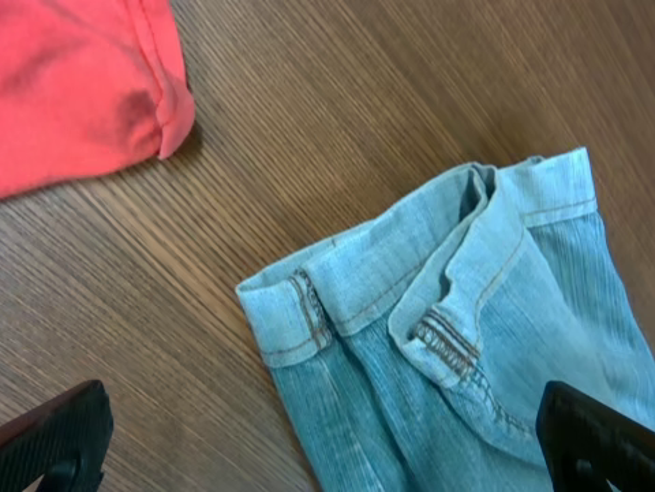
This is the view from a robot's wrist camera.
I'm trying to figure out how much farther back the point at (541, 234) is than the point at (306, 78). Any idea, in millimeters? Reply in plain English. Something like 32 mm.
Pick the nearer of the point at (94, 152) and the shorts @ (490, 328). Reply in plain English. The point at (94, 152) is nearer.
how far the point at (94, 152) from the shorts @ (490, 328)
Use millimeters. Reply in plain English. Roughly 176 mm in a straight line.
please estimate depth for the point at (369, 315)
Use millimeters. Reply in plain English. 180 mm, roughly.
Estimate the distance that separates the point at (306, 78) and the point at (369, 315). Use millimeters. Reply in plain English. About 104 mm, straight-line.
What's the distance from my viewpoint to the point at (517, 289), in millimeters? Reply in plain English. 201 mm from the camera.
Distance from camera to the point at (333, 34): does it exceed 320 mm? no
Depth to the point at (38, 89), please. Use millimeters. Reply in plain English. About 147 mm.
